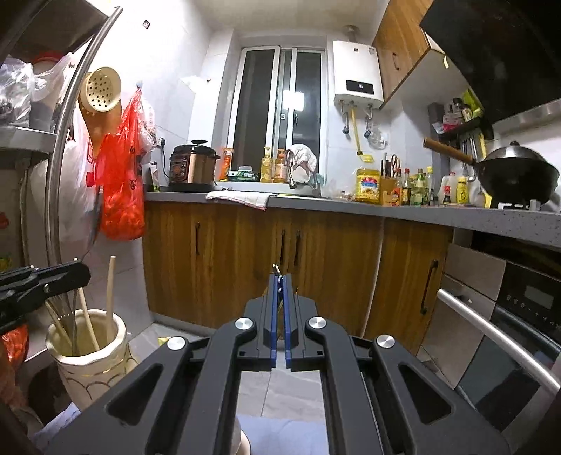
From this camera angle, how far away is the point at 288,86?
1.526 meters

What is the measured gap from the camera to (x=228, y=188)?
141.7cm

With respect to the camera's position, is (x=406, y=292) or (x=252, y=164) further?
(x=252, y=164)

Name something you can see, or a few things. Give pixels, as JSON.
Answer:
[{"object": "holder", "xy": [91, 354]}]

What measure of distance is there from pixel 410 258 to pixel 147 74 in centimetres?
148.1

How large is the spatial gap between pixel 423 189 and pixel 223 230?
3.606 ft

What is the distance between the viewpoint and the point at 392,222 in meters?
0.772

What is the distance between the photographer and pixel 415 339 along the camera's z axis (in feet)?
1.534

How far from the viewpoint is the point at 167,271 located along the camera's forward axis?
101.8 cm

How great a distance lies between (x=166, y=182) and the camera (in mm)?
1168

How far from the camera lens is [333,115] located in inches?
53.93

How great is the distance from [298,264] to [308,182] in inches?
23.47

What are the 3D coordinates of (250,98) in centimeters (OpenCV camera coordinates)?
(-22.8, -110.0, 156.2)

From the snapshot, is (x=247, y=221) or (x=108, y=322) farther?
(x=247, y=221)

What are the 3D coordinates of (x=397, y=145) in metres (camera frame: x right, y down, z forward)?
(0.797, -0.563, 1.207)

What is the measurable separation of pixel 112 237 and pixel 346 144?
1.494m

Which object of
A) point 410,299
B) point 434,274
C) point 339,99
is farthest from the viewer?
point 339,99

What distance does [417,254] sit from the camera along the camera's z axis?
1.814 ft
